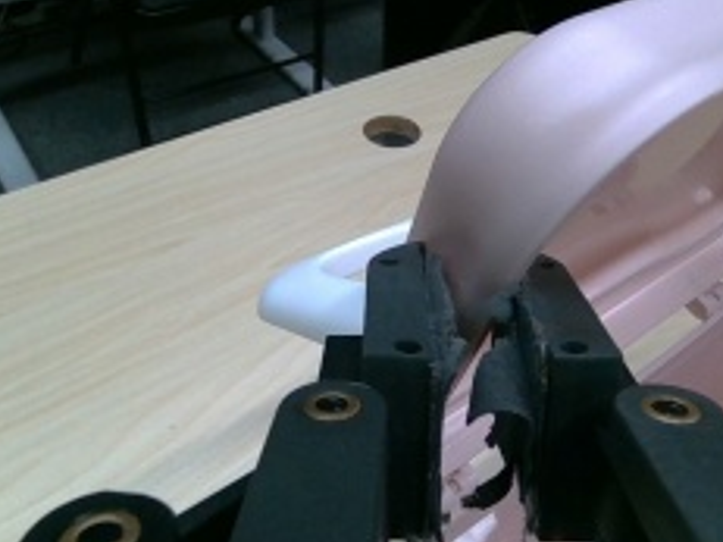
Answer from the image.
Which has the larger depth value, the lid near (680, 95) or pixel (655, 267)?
Looks like pixel (655, 267).
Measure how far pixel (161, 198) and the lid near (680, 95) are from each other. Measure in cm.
I get 46.3 cm.
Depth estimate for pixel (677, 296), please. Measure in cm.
Roughly 27.1 cm from the viewpoint.
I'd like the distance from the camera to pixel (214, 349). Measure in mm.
It's roughly 408 mm from the lens.
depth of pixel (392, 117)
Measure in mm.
I'd estimate 599 mm.
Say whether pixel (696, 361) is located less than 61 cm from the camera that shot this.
yes
